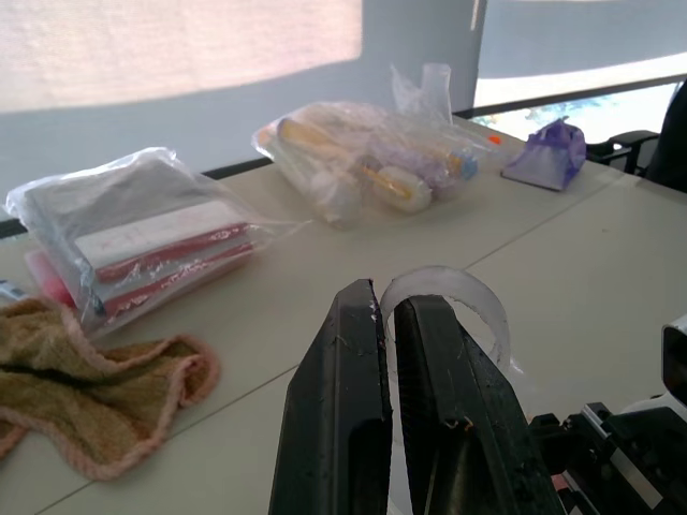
Query: depth from camera for pixel [193, 305]
Measure in centimetres. Format: JSON
Result: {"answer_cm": 43.8}
Query: Which is more close to camera, pixel [130, 45] or pixel [132, 315]? Format: JSON
Result: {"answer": "pixel [132, 315]"}
Query: Pixel [506, 244] and pixel [171, 256]: distance, in centimetres? Format: JSON
Result: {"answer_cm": 38.9}
Query: Looking from the camera, how much further away is pixel [17, 54] than pixel [171, 256], in centimetres? Format: JSON
Result: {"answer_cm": 16.8}
Query: Say the depth of pixel [200, 271]. Measure in centimetres. Format: JSON
Result: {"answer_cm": 43.0}
Query: More than 70cm between the camera and pixel [506, 244]? Format: JSON
Result: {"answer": false}
Query: Between pixel [132, 315] and pixel [17, 54], what's the distance, in centimetres? Format: JSON
Result: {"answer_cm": 47.9}
